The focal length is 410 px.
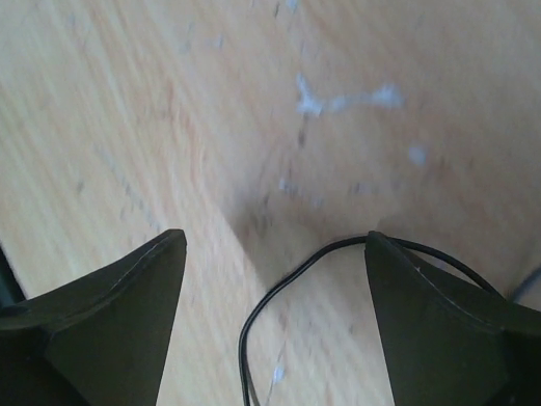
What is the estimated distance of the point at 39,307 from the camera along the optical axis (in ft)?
0.256

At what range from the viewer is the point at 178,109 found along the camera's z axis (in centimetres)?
17.7

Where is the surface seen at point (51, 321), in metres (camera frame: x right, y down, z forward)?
(-0.036, 0.019, 0.068)

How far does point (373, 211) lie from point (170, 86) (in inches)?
3.98

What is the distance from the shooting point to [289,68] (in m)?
0.158

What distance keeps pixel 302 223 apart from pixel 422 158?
5.2cm

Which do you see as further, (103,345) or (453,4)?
(453,4)

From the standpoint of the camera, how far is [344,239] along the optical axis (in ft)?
0.519

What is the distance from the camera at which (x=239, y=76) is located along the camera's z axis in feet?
0.543

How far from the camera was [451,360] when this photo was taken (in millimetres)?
78

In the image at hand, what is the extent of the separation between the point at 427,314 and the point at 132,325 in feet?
0.226

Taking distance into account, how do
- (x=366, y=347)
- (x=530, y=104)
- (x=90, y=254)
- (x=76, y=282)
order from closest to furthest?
(x=76, y=282) < (x=530, y=104) < (x=366, y=347) < (x=90, y=254)

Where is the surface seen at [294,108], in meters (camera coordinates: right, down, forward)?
(0.009, -0.037, 0.159)

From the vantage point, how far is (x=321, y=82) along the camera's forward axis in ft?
0.505

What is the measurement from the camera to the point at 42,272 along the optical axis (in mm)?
217

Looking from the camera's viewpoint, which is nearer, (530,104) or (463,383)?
(463,383)

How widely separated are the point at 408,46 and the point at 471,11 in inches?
0.90

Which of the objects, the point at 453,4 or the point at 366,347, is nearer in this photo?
the point at 453,4

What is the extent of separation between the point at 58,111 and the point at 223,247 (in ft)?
0.353

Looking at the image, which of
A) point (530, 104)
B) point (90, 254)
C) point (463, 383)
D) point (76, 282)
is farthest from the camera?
point (90, 254)

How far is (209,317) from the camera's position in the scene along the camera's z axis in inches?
7.25

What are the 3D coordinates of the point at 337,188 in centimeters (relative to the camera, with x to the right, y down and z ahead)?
(2.6, -0.6, 15.7)
